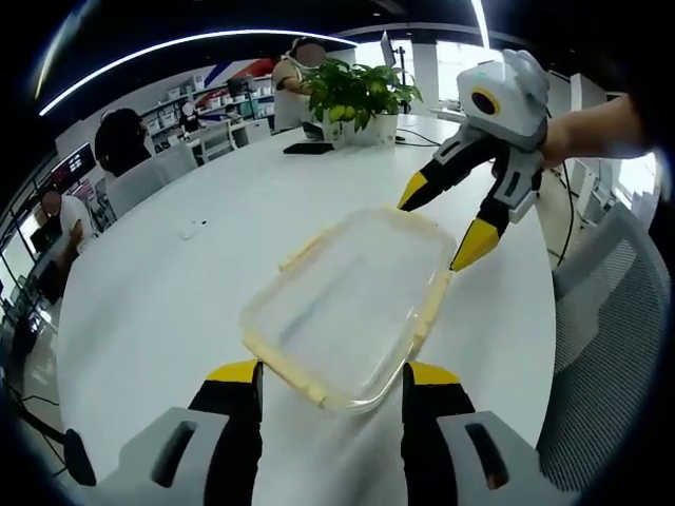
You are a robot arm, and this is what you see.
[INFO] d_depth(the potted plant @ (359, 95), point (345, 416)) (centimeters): 40.0
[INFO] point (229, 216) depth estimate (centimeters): 38.8
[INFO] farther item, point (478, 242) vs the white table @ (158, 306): white table @ (158, 306)
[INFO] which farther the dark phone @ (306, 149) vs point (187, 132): point (187, 132)
